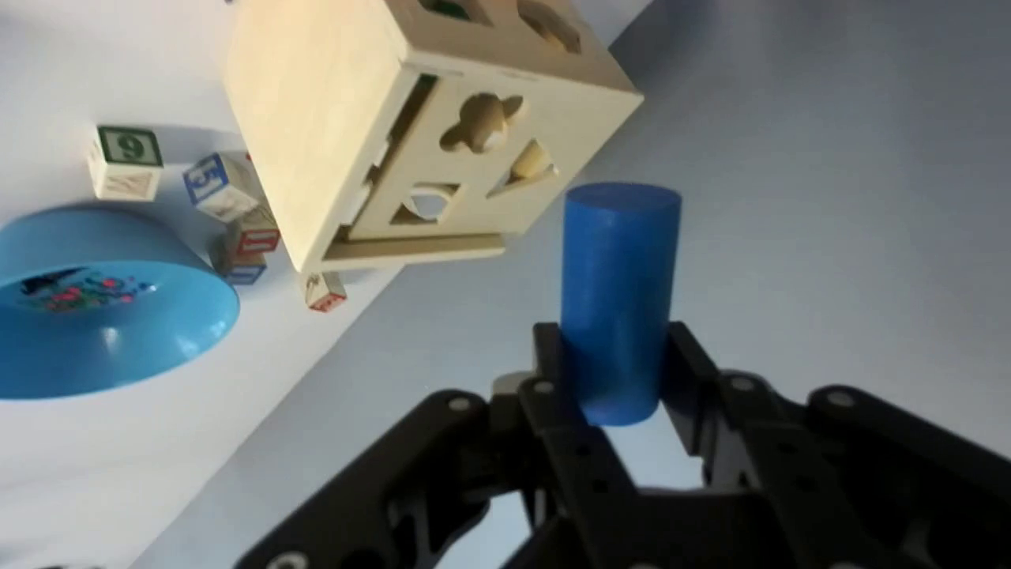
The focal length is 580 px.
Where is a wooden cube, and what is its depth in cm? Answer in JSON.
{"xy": [466, 167], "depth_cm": 29.9}
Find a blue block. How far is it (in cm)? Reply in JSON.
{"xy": [620, 277], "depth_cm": 14.2}
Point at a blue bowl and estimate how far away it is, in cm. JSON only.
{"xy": [103, 233], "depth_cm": 35.4}
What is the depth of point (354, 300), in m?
0.661
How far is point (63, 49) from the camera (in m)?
0.288
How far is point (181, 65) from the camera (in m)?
0.324
